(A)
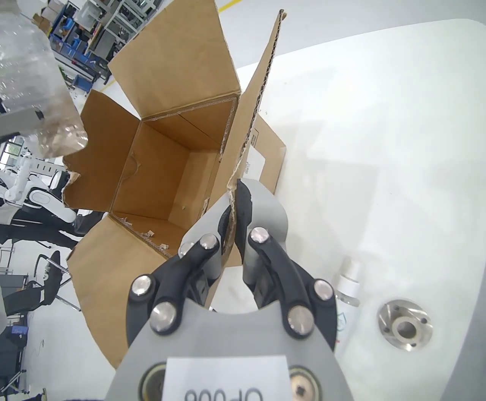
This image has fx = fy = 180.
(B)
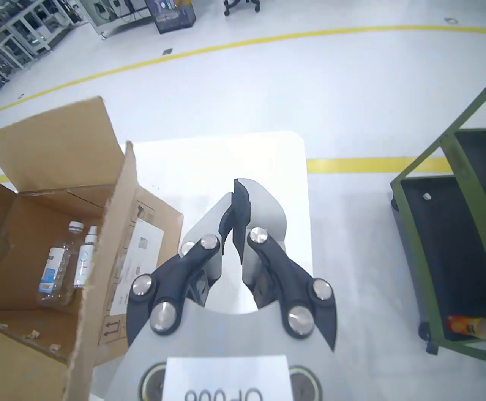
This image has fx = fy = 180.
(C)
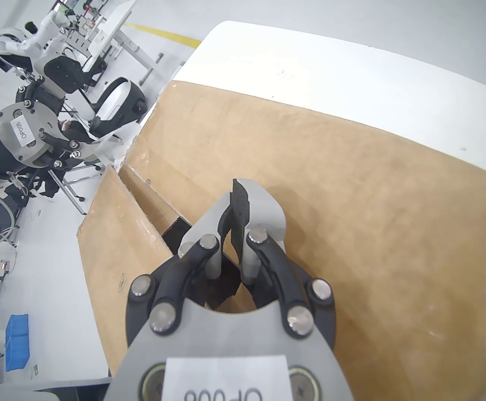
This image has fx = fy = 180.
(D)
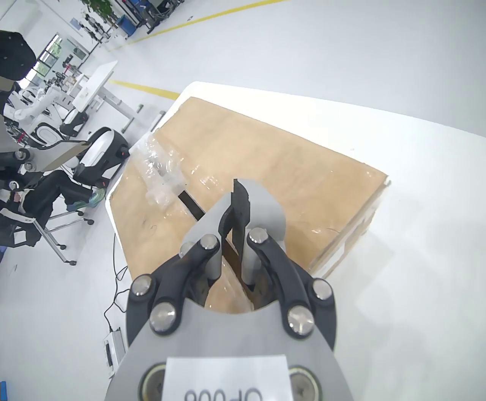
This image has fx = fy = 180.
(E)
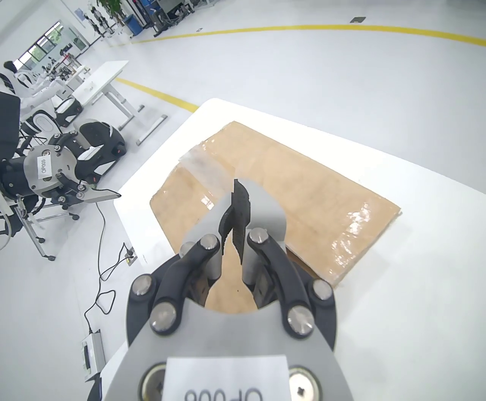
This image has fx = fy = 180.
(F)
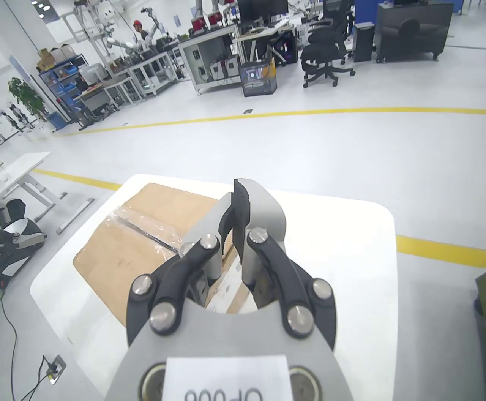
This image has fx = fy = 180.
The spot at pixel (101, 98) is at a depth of 4.281 meters.
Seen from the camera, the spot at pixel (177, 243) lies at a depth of 0.315 meters.
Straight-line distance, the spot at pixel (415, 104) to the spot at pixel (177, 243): 2.430 meters.
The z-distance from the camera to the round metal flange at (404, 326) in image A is 0.186 meters.
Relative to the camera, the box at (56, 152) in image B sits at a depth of 0.271 meters.
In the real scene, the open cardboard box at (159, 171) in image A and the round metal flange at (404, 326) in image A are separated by 0.508 meters, point to point.
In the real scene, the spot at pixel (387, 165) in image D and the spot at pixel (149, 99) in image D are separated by 2.823 meters, point to point.
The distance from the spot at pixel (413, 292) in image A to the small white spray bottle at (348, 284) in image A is 0.076 meters.
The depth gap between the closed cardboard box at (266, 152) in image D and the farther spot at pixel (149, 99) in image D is 2.217 meters.
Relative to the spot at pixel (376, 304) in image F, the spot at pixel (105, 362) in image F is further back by 0.047 meters.
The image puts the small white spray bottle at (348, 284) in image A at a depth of 0.227 meters.
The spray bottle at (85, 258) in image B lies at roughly 0.378 meters from the camera.
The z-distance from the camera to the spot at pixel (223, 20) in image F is 3.202 meters.
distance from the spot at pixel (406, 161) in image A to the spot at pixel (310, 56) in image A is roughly 0.296 meters
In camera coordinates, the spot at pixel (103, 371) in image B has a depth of 0.310 meters.
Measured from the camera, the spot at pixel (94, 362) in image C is 1.256 meters away.
